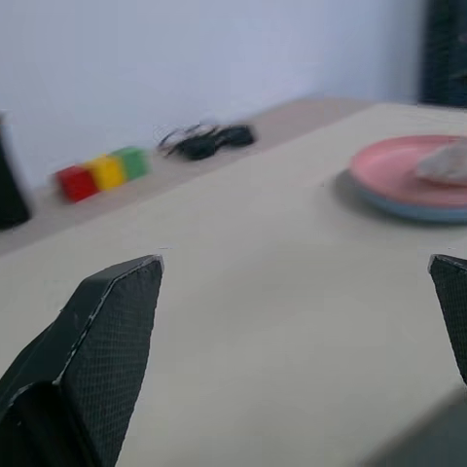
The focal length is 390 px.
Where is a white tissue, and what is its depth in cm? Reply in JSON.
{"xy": [459, 162], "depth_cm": 40.6}
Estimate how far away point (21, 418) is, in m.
0.054
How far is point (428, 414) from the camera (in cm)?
21.1
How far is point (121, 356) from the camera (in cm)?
7.4
